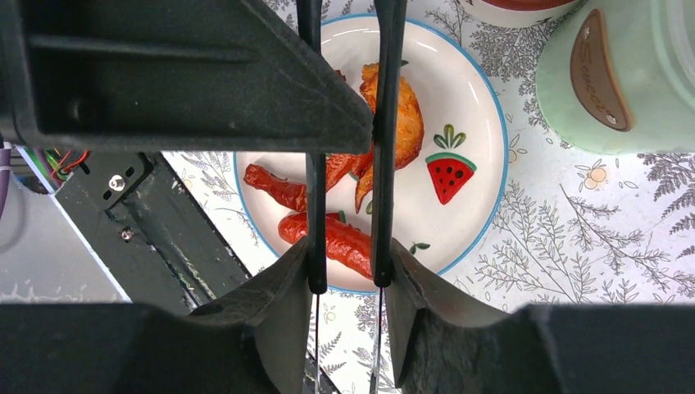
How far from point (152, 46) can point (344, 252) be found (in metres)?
0.19

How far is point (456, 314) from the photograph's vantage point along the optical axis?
0.07 m

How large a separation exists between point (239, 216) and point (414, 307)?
261mm

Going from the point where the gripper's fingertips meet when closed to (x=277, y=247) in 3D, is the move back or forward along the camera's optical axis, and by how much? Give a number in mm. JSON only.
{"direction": "forward", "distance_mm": 133}

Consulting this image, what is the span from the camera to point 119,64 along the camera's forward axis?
0.09 metres

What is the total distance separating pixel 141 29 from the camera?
0.283ft

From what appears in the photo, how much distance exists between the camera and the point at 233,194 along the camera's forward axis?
1.021 feet

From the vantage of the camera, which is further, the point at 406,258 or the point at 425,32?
the point at 425,32

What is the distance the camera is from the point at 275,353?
0.234ft

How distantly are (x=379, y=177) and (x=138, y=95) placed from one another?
69 mm

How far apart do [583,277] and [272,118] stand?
265 millimetres

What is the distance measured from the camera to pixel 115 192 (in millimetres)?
328

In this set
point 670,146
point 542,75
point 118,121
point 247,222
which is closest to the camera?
point 118,121

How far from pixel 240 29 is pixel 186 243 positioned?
0.925 feet

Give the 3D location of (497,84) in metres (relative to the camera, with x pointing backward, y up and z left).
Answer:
(-0.255, 0.084, -0.106)

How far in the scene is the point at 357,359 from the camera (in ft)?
1.00

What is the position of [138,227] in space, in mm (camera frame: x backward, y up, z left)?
(-332, -25, 200)

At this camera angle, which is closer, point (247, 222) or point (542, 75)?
point (542, 75)

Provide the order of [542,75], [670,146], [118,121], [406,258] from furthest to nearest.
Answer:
[542,75], [670,146], [406,258], [118,121]

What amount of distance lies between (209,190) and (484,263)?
0.24 meters

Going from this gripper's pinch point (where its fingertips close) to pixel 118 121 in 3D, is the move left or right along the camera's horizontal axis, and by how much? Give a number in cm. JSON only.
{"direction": "left", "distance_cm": 5.9}

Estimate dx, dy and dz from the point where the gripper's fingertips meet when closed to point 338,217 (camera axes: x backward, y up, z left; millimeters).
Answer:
(-134, 6, 9)

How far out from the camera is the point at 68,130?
85mm

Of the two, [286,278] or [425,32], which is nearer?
[286,278]

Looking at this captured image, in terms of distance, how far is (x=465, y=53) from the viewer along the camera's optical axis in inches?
9.34

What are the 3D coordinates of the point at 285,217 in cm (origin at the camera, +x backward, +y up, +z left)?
(-27.7, -1.2, 5.1)

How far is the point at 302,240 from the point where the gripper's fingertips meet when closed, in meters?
0.02
